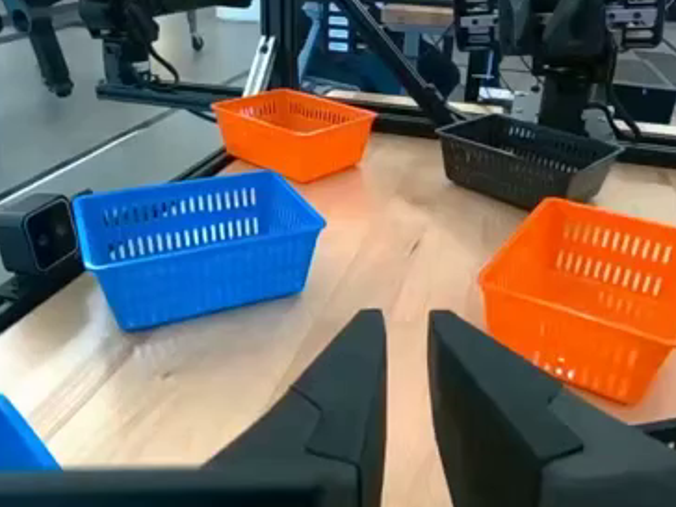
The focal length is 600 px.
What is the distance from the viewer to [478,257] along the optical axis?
1.602 feet

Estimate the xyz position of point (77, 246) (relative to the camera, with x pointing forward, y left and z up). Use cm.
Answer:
(45.3, 19.4, 0.6)

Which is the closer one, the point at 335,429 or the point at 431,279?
the point at 335,429

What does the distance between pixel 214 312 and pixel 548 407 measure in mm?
362

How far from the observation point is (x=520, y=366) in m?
0.081

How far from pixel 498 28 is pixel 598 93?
0.685 ft

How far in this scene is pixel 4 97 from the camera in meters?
3.724

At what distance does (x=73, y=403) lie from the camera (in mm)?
335

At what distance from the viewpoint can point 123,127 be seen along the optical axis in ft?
10.818

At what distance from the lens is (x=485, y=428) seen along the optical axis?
7.5 centimetres

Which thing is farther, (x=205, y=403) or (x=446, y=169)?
(x=446, y=169)

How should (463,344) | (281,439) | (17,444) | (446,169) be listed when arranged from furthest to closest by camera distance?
(446,169) → (17,444) → (463,344) → (281,439)

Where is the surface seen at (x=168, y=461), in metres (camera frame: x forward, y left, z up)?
(0.300, 0.083, -0.102)

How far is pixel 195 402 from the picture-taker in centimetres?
33.7

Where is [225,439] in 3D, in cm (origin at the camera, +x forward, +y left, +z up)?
(31.4, 5.8, -9.6)

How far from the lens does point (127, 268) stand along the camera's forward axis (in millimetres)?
360

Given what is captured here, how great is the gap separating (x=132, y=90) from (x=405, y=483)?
0.750 meters

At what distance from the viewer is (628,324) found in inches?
15.99

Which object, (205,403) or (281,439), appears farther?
(205,403)

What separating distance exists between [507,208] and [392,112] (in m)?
0.284

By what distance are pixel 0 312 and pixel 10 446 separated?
177 millimetres

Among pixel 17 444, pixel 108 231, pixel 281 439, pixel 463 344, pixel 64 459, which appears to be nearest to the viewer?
pixel 281 439

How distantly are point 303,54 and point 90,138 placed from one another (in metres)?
2.604
